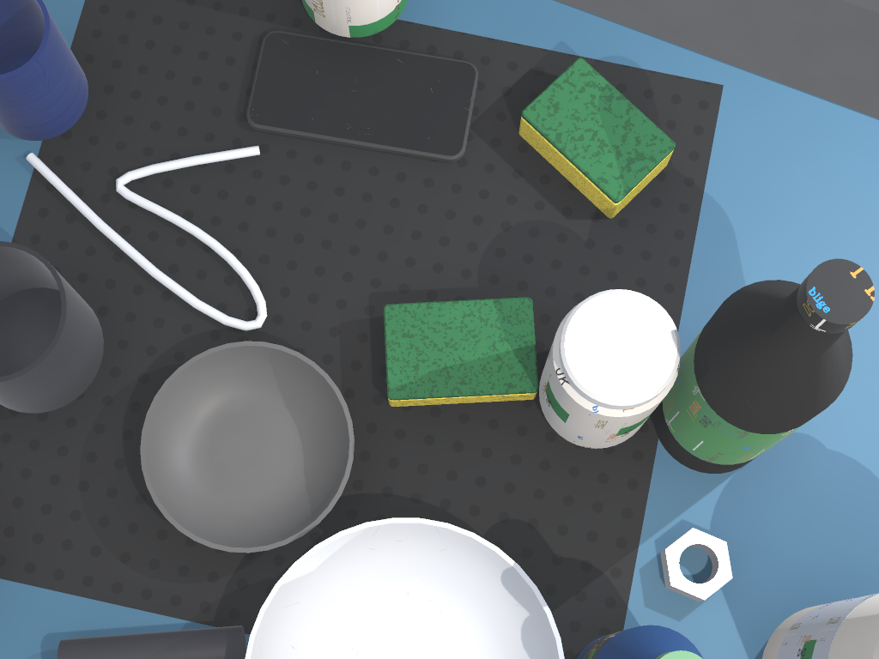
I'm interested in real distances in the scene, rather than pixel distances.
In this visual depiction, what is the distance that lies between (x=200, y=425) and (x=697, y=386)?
32.5cm

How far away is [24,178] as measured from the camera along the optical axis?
37.66 inches

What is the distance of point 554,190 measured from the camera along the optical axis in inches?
37.60

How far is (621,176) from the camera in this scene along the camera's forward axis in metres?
0.918

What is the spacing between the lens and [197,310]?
93.5cm

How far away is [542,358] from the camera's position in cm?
92.7

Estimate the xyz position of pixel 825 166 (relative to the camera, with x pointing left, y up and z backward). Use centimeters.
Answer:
(-26.0, 11.0, -96.0)

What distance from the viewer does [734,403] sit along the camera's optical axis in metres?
0.731

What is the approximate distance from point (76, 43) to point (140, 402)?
10.12 inches

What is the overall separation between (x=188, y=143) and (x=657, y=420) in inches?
14.30

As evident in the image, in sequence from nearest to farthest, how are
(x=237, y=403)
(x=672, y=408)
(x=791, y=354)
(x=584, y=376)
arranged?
(x=791, y=354), (x=584, y=376), (x=672, y=408), (x=237, y=403)

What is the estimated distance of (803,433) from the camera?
3.006 ft

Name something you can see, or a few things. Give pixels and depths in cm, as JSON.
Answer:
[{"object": "bowl", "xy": [247, 446], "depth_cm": 90.9}, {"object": "bottle", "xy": [763, 367], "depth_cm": 70.1}]

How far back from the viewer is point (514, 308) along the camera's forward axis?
90.6 cm

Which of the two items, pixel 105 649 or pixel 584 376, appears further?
pixel 105 649

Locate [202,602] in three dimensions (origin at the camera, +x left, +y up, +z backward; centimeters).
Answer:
(14.8, -17.1, -88.9)

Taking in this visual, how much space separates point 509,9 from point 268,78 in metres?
0.174

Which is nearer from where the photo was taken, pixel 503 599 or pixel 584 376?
pixel 584 376
